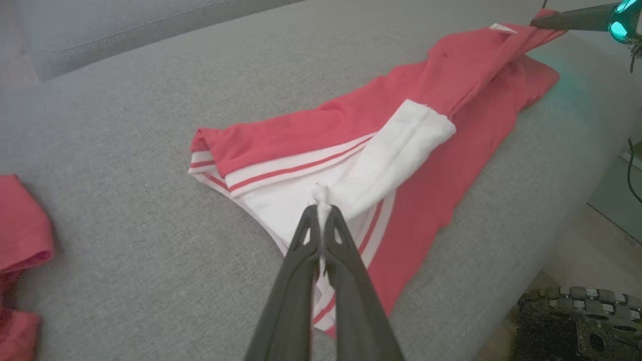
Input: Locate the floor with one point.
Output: column 591, row 251
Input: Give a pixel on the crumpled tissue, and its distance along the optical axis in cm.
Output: I can't tell, because I don't see any crumpled tissue.
